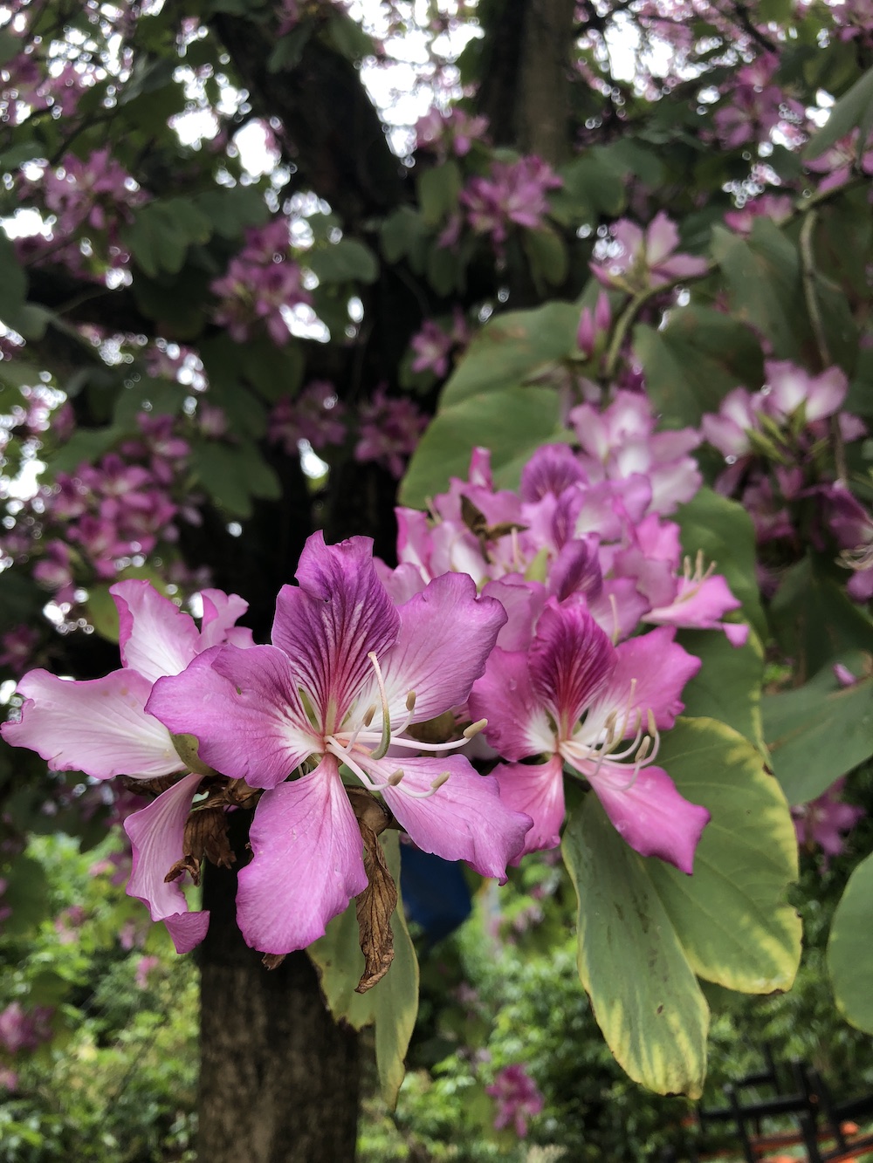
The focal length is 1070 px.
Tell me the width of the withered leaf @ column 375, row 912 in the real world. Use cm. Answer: 0.9
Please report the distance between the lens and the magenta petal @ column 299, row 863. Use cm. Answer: 24.8
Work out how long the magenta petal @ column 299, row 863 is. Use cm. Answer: 4.8
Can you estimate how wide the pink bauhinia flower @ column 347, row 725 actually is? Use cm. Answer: 10.0
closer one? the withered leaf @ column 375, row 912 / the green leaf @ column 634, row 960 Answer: withered leaf
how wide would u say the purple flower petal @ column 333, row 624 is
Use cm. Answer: 3.2
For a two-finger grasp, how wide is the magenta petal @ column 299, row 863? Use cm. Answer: 2.7
